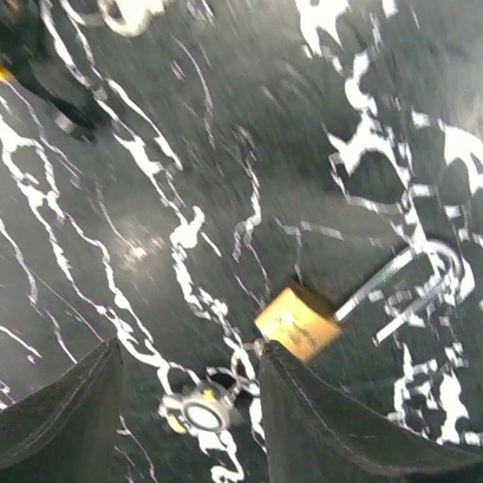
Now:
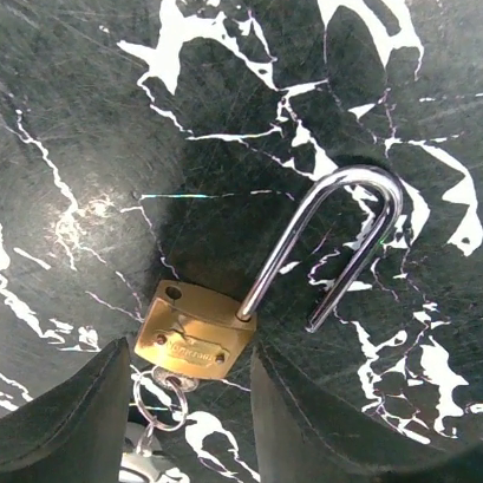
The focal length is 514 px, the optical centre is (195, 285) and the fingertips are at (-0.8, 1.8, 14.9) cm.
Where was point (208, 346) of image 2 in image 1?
[308, 334]
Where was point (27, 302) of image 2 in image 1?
[190, 273]
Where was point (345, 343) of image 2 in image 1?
[393, 359]
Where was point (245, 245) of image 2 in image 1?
[352, 271]
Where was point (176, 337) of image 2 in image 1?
[288, 321]
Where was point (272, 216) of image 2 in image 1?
[376, 257]
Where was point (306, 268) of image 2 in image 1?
[385, 297]
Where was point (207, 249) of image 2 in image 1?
[327, 268]
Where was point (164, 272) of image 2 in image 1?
[293, 276]
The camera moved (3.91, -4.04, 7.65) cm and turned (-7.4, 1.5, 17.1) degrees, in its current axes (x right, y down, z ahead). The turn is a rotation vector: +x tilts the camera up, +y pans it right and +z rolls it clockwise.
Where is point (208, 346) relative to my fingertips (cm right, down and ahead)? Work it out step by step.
In image 1: (308, 334)
Lens distortion: small
Corrected for the turn = (308, 334) rotated by (7.4, -1.5, -17.1) degrees = (294, 235)
Shift in y = 235 − 346 = -111 px
Pixels from centre = 235 − 285 = -50 px
Depth = (focal length × move down − pixels from centre × move ahead) / shift = (514 × (-4.04) − (-50) × 7.65) / (-111) = (-2076.56 − (-382.5)) / (-111) = -1694.06 / (-111) = 15.3 cm
Right of the camera = (x − centre x) × depth / focal length = (208 − 195) × 15.3 / 514 = 0.4 cm
Down from the camera = (y − centre y) × depth / focal length = (346 − 285) × 15.3 / 514 = 1.8 cm
From the fingertips = (right, down, depth) − fingertips = (0.4, 1.8, 15.3) − (-0.8, 1.8, 14.9) = (1.2, 0.0, 0.4) cm
Would the fingertips close on that exact spot? yes
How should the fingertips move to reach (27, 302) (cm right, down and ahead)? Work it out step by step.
In image 1: (190, 273)
Lens distortion: small
Corrected for the turn = (190, 273) rotated by (7.4, -1.5, -17.1) degrees = (163, 211)
Shift in x = 163 − 27 = 136 px
Pixels from centre = 163 − 195 = -32 px
Depth = (focal length × move right − pixels from centre × move ahead) / shift = (514 × 3.91 − (-32) × 7.65) / 136 = (2009.74 − (-244.8)) / 136 = 2254.54 / 136 = 16.6 cm
Right of the camera = (x − centre x) × depth / focal length = (27 − 195) × 16.6 / 514 = -5.4 cm
Down from the camera = (y − centre y) × depth / focal length = (302 − 285) × 16.6 / 514 = 0.5 cm
From the fingertips = (right, down, depth) − fingertips = (-5.4, 0.5, 16.6) − (-0.8, 1.8, 14.9) = (-4.6, -1.3, 1.7) cm
Would the fingertips close on that exact spot? no
